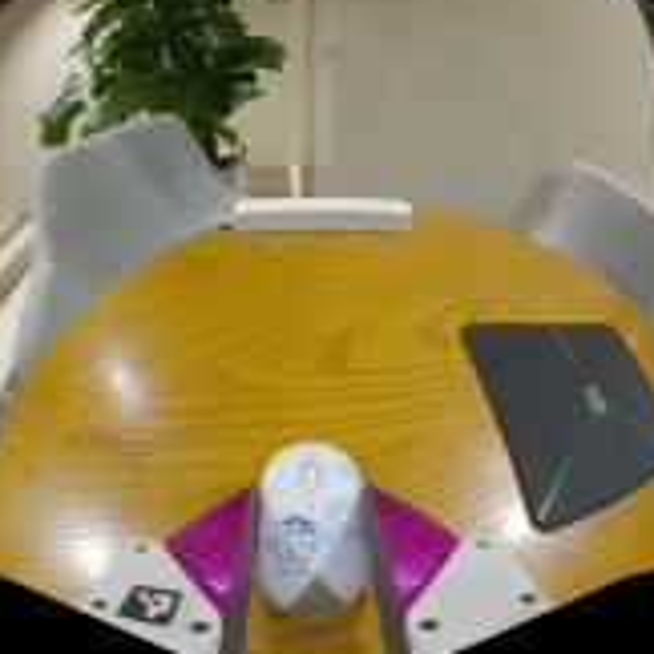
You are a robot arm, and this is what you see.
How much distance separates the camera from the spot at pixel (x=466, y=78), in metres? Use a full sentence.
From the lens, the spot at pixel (x=466, y=78) is about 0.696 metres away.
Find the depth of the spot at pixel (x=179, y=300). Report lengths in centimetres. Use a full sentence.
The camera is separated from the spot at pixel (x=179, y=300) by 34.0 centimetres.
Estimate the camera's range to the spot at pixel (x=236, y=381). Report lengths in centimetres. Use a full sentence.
Relative to the camera, the spot at pixel (x=236, y=381) sits at a depth of 26.5 centimetres.
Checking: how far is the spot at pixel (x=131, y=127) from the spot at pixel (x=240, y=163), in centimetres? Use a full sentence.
The spot at pixel (x=131, y=127) and the spot at pixel (x=240, y=163) sit about 85.7 centimetres from each other.
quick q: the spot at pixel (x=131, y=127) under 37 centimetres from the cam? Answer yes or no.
No.
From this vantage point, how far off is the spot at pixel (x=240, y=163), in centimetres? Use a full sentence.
The spot at pixel (x=240, y=163) appears at a camera distance of 158.7 centimetres.
